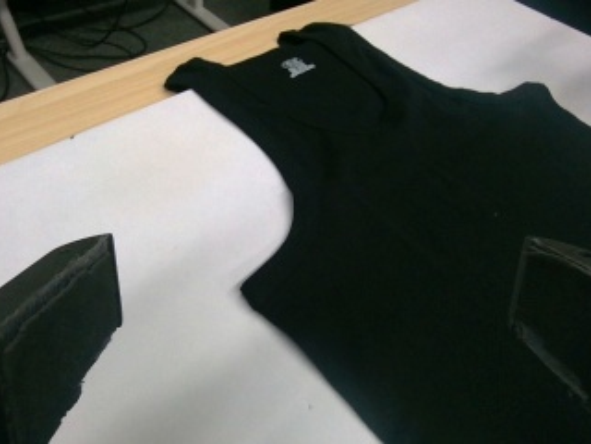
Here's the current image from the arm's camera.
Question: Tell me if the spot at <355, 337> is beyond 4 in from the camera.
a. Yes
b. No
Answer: a.

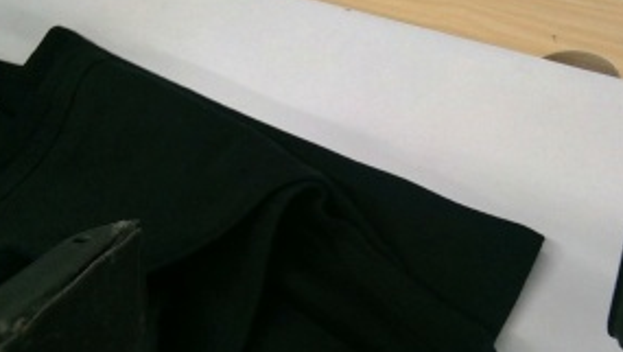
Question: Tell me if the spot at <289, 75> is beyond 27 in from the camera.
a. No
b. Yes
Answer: a.

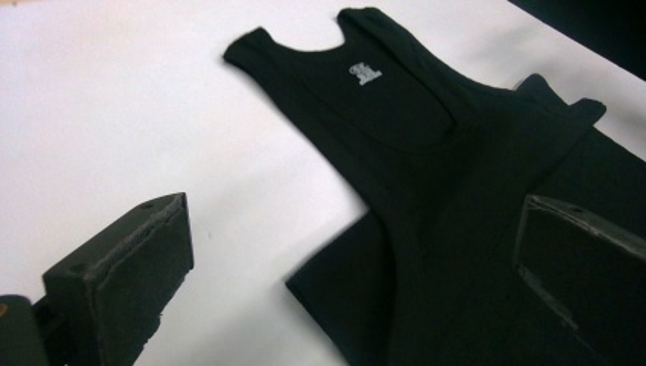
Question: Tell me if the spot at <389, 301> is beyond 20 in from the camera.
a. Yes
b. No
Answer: b.

